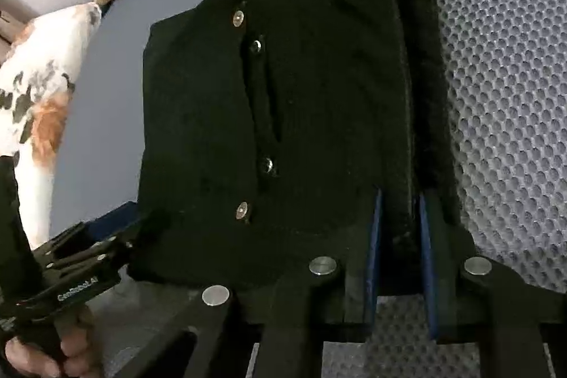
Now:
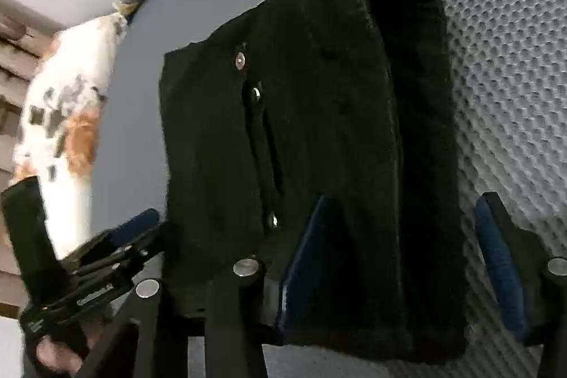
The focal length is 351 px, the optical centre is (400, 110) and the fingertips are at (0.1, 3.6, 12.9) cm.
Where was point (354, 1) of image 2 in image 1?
out of view
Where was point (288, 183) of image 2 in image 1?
[291, 136]
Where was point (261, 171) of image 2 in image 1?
[257, 124]
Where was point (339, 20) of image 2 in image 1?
out of view
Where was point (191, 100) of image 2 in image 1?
[179, 64]
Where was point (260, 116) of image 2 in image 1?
[261, 68]
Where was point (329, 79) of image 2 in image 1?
[344, 28]
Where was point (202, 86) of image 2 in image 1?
[192, 50]
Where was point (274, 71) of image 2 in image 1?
[280, 24]
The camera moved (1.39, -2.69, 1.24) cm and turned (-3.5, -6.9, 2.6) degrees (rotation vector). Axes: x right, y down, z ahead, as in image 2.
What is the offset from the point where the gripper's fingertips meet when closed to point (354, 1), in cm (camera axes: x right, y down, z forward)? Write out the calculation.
Match in image 1: out of view, so can't triangulate
Depth: about 12.0 cm
Right of the camera: about -1.6 cm
Down from the camera: about -3.9 cm
From the fingertips = (right, down, depth) - fingertips = (-1.6, -3.9, 12.0) - (0.1, 3.6, 12.9) = (-1.7, -7.5, -0.9) cm
Would the fingertips close on that exact spot? no
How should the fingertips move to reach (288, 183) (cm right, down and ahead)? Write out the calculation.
Match in image 1: (291, 136)
Lens distortion: small
Without the rotation = (291, 136) rotated by (3.5, 6.9, -2.6) degrees = (337, 118)
Parallax in y = 118 - 183 = -65 px
Pixels from centre = 118 - 110 = 8 px
Depth = (focal length * move down - pixels from centre * move ahead) / parallax = (351 * (-2.69) - 8 * 1.24) / (-65) = (-944.19 - 9.92) / (-65) = -954.11 / (-65) = 14.7 cm
Right of the camera: about -4.9 cm
Down from the camera: about 3.3 cm
From the fingertips = (right, down, depth) - fingertips = (-4.9, 3.3, 14.7) - (0.1, 3.6, 12.9) = (-5.0, -0.3, 1.8) cm
Would the fingertips close on that exact spot? no
